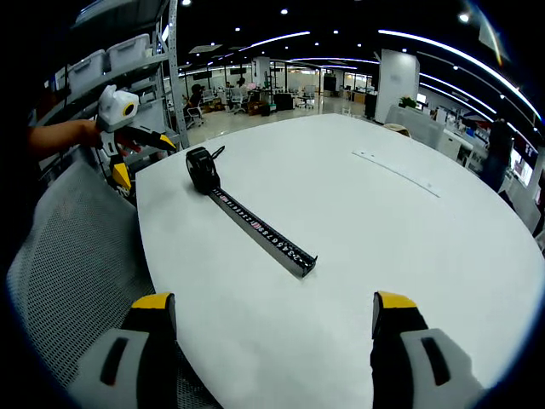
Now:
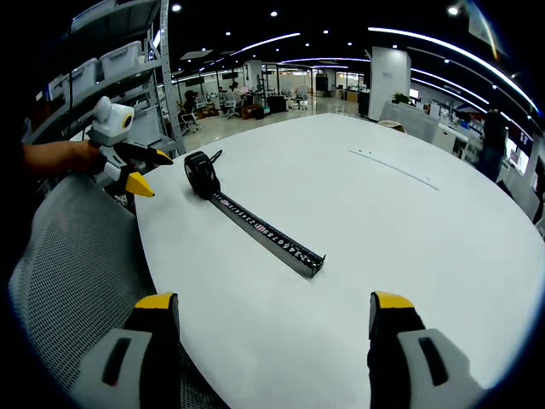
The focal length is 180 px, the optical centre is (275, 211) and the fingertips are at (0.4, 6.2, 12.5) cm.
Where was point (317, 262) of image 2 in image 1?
[309, 263]
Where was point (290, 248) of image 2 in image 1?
[284, 247]
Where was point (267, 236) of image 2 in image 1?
[262, 234]
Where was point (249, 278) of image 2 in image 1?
[243, 275]
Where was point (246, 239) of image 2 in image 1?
[243, 236]
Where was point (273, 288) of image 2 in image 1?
[267, 287]
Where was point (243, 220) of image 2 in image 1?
[241, 217]
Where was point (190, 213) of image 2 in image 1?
[189, 208]
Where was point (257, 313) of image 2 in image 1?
[249, 310]
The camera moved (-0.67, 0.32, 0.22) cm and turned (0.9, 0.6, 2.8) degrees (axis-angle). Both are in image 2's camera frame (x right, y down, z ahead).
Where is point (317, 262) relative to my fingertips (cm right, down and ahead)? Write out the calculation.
Same point in image 1: (309, 263)
Lens distortion: small
With the camera's turn undone = (309, 263) rotated by (-0.9, -0.6, -2.8) degrees = (310, 264)
Disparity in x = 310 − 317 = -7 px, too small to triangulate
Estimated depth ≈ 21.0 cm
Right of the camera ≈ 5.1 cm
Down from the camera ≈ 6.3 cm
From the fingertips = (right, down, depth) − fingertips = (5.1, 6.3, 21.0) − (0.4, 6.2, 12.5) = (4.7, 0.1, 8.5) cm
Is that point where the fingertips would close? no
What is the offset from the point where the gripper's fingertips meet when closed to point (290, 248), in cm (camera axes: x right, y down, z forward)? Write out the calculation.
Same point in image 1: (284, 247)
Lens distortion: small
With the camera's turn undone = (284, 247) rotated by (-0.9, -0.6, -2.8) degrees = (284, 249)
Disparity in x = 284 − 290 = -6 px, too small to triangulate
Estimated depth ≈ 22.9 cm
Right of the camera = (x − centre x) × depth ÷ focal length = (290 − 275) × 22.9 ÷ 180 = 1.9 cm
Down from the camera = (y − centre y) × depth ÷ focal length = (248 − 211) × 22.9 ÷ 180 = 4.7 cm
From the fingertips = (right, down, depth) − fingertips = (1.9, 4.7, 22.9) − (0.4, 6.2, 12.5) = (1.5, -1.5, 10.4) cm
Is that point where the fingertips would close? no
